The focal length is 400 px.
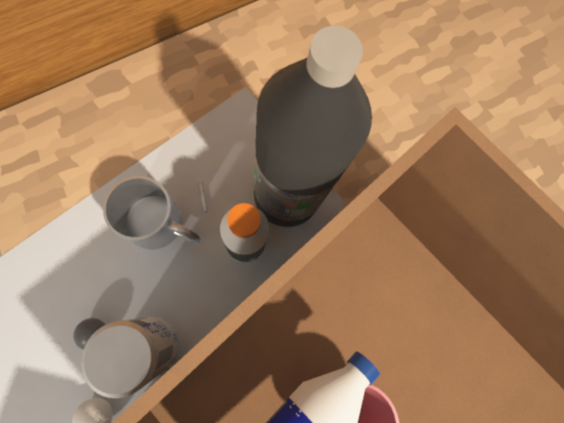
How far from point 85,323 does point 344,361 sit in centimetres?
30.2

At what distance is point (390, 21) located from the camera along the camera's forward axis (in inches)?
23.76

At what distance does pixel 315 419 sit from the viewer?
33.7 cm

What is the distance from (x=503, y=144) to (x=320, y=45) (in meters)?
0.451

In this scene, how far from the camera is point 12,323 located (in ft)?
1.540

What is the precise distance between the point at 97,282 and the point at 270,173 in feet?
0.927

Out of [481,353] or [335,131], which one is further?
[481,353]

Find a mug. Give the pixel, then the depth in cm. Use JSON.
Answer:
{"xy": [145, 214], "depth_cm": 50.6}

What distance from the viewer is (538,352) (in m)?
0.483

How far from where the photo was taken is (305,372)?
480mm

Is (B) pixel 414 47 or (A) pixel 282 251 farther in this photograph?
(B) pixel 414 47

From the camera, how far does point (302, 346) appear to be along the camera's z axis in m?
0.486

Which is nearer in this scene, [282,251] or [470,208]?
[470,208]

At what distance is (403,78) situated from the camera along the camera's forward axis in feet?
1.915

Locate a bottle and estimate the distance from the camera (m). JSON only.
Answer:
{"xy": [244, 228], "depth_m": 0.363}

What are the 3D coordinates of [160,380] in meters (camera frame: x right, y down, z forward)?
(-0.080, 0.112, 0.266)

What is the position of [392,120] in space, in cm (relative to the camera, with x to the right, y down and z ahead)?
(15.4, -12.7, 56.7)

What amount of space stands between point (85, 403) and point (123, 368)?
0.402 ft

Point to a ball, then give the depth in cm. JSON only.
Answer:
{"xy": [92, 416], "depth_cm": 42.0}

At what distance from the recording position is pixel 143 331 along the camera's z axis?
366 mm
